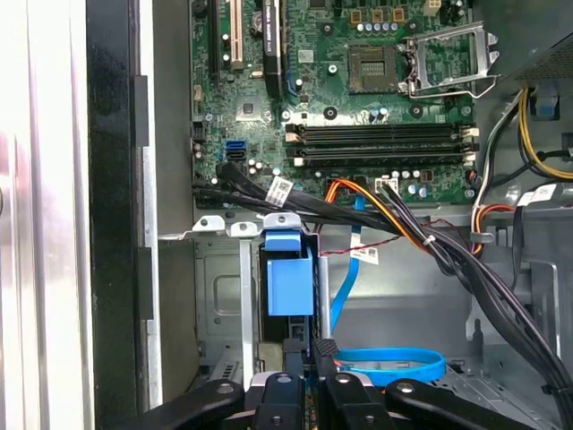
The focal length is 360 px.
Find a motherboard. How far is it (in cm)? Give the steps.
Pixel: (301, 98)
Edge pixels: (192, 101), (472, 101)
Apparent size = 472 − 192 = 280 px
Physical size ≈ 24.6 cm
Distance from the camera = focal length × physical size ÷ apparent size = 360 × 24.6 ÷ 280 = 31.6 cm
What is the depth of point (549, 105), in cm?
32.0
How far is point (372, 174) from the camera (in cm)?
30.3
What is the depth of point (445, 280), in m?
0.326
